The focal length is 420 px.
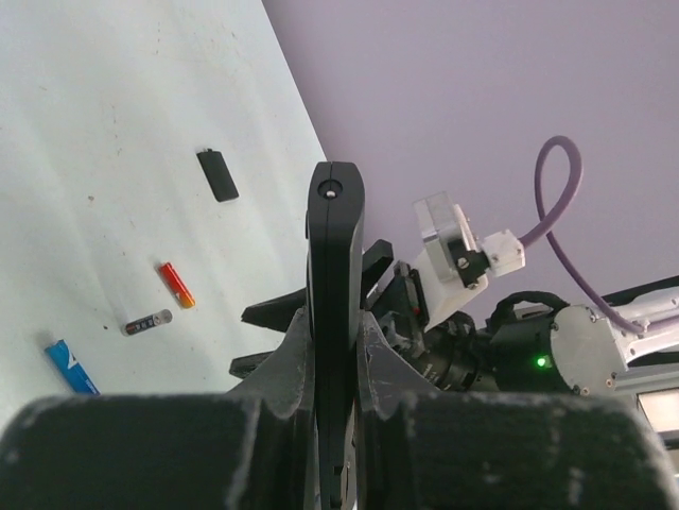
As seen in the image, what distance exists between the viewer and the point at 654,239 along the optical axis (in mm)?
710

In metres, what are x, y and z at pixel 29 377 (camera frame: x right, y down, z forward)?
(-0.181, 0.069, 0.236)

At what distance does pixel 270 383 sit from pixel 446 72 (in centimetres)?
77.4

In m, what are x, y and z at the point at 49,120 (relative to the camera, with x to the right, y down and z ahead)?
(-0.213, -0.100, 0.297)

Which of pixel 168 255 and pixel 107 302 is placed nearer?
pixel 107 302

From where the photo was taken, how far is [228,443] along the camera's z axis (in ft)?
0.131

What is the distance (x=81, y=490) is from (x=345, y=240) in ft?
0.219

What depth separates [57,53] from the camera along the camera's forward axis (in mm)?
321

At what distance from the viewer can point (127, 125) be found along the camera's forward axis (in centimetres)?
36.4

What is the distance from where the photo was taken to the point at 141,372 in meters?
0.302

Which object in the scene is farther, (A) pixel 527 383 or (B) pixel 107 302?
(B) pixel 107 302

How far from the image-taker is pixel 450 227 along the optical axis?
23.6 centimetres

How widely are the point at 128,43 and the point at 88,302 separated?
0.267m

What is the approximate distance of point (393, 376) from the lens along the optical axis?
0.095 metres

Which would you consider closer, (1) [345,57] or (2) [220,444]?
(2) [220,444]

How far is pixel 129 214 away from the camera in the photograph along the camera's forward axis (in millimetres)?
336

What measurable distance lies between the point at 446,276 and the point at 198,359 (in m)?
0.228

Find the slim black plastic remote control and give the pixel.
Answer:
(218, 175)
